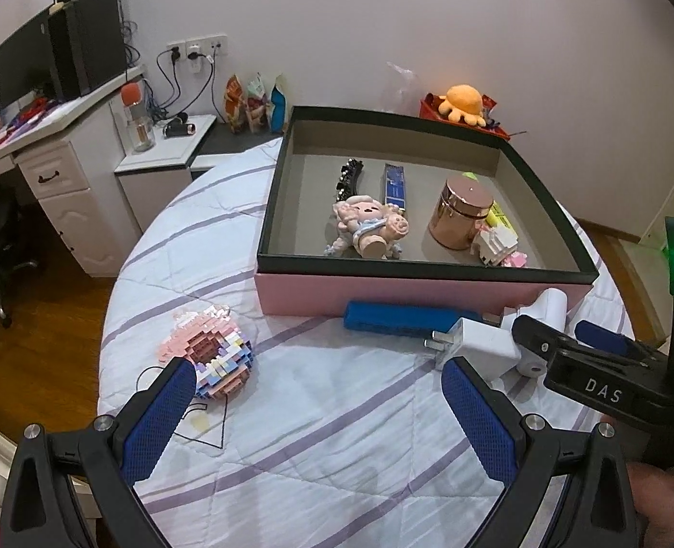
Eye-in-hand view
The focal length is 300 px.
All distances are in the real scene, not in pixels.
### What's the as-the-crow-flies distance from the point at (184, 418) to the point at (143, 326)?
approx. 77 mm

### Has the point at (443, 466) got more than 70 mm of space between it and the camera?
yes

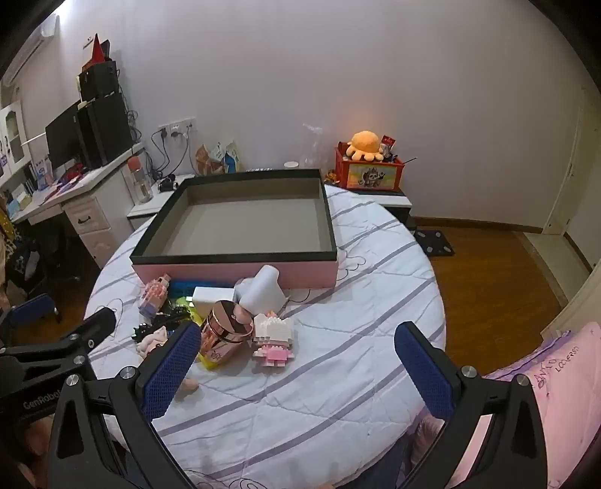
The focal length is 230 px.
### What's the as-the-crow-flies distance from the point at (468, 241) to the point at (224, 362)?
approx. 1875 mm

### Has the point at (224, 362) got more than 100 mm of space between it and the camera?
yes

